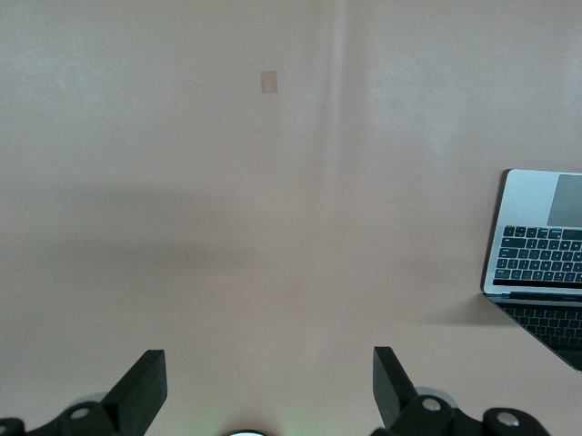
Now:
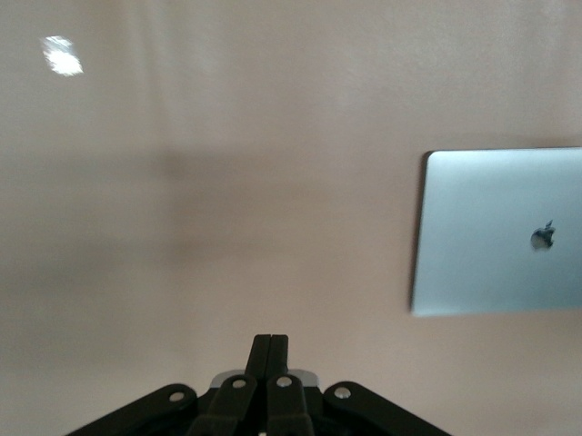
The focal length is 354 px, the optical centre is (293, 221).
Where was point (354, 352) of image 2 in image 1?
[436, 321]
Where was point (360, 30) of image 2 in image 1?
[469, 84]
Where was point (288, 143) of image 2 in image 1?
[411, 155]
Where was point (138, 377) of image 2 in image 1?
[269, 328]
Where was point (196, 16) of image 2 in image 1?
[364, 67]
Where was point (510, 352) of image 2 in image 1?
hidden
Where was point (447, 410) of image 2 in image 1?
[504, 379]
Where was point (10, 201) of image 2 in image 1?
[211, 181]
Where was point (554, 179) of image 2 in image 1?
out of view
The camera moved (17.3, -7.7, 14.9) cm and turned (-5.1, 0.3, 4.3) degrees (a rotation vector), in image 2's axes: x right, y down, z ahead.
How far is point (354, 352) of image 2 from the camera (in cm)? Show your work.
Same point in image 1: (436, 321)
Lens distortion: small
Without the rotation = (436, 321) rotated by (5.1, -0.3, -4.3) degrees = (437, 277)
Disparity in x = 437 − 354 = 83 px
Pixels from centre = 437 − 293 = 144 px
Depth = (focal length × move right − pixels from centre × move ahead) / disparity = (354 × 17.3 − 144 × 14.9) / 83 = (6124.2 − 2145.6) / 83 = 3978.6 / 83 = 47.9 cm
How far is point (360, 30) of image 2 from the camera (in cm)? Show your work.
Same point in image 1: (469, 84)
Lens distortion: small
Without the rotation = (469, 84) rotated by (5.1, -0.3, -4.3) degrees = (462, 33)
Disparity in x = 462 − 360 = 102 px
Pixels from centre = 462 − 293 = 169 px
Depth = (focal length × move right − pixels from centre × move ahead) / disparity = (354 × 17.3 − 169 × 14.9) / 102 = (6124.2 − 2518.1) / 102 = 3606.1 / 102 = 35.4 cm
